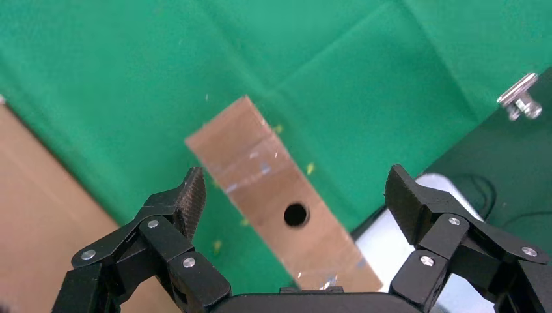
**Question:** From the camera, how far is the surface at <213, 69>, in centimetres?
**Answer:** Around 41.0 cm.

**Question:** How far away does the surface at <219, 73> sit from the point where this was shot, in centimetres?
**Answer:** The depth is 41.2 cm.

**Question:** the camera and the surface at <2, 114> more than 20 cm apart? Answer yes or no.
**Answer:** yes

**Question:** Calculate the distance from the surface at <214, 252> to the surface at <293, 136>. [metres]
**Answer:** ~0.224 m

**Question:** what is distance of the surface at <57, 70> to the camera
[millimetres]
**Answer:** That's 376 mm.

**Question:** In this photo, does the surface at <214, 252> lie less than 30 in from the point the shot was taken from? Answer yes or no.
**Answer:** yes

